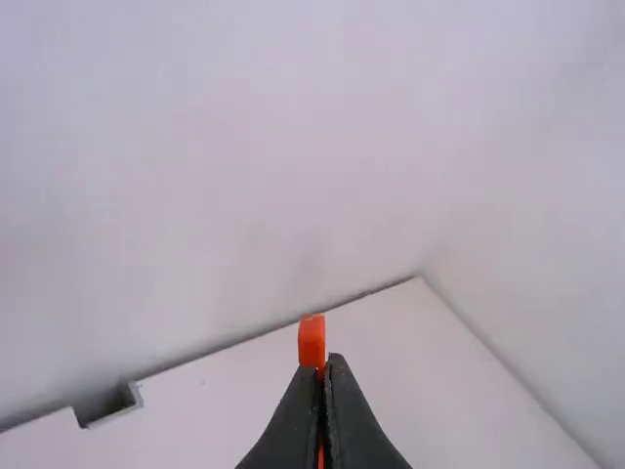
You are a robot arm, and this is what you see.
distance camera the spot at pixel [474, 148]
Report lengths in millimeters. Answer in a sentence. Looking through the camera, the spot at pixel [474, 148] is about 685mm away.
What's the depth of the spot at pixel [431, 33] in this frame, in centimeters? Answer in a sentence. The spot at pixel [431, 33] lies at roughly 40cm from the camera.
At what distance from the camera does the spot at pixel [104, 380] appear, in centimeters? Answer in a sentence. The depth of the spot at pixel [104, 380] is 45cm.
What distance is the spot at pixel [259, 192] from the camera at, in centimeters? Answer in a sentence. The distance from the camera to the spot at pixel [259, 192] is 40cm.
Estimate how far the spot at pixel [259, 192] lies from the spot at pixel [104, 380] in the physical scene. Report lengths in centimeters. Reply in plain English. Straight-line distance, the spot at pixel [104, 380] to the spot at pixel [259, 192]: 29cm.
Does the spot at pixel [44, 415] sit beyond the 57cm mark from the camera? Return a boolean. False
